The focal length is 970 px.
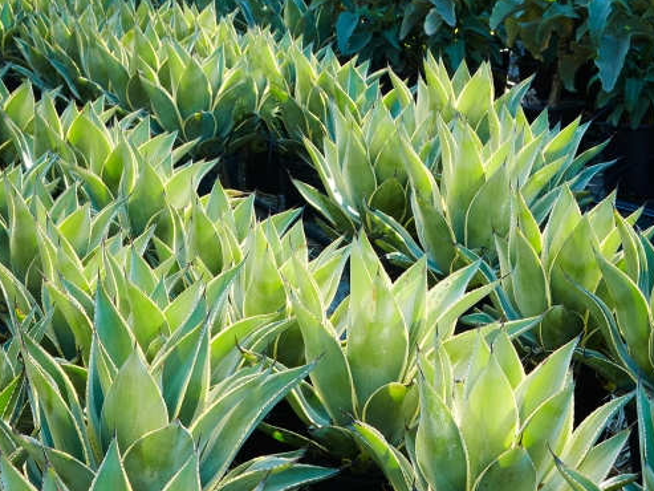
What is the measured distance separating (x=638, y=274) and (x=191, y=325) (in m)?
0.91

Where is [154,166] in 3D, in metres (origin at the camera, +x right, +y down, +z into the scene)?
(-0.45, -0.21, 2.60)

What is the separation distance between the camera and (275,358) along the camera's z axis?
6.55 ft

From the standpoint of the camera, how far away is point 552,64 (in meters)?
4.96

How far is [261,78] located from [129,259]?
1.82 metres

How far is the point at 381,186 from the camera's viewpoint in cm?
270

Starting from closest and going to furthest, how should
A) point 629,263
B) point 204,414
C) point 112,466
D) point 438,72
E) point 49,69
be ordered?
point 112,466 → point 204,414 → point 629,263 → point 438,72 → point 49,69

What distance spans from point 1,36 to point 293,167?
6.05 feet

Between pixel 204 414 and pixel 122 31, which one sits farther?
pixel 122 31

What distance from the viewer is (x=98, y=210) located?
8.48ft

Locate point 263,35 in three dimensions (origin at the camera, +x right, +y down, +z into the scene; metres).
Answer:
(-0.25, -0.84, 3.96)

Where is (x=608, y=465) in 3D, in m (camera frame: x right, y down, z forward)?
(0.46, 0.36, 1.56)

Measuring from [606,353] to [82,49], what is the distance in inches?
102

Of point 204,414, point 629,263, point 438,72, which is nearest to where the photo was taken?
point 204,414

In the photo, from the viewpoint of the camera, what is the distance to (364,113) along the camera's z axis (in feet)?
10.5

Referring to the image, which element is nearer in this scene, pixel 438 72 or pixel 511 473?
pixel 511 473

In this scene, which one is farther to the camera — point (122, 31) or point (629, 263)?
point (122, 31)

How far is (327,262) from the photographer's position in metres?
2.09

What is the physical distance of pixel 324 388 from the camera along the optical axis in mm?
1807

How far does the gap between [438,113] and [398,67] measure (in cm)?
253

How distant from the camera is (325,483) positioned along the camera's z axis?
75.4 inches

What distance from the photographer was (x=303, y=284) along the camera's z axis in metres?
1.91

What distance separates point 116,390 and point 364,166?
4.52 ft
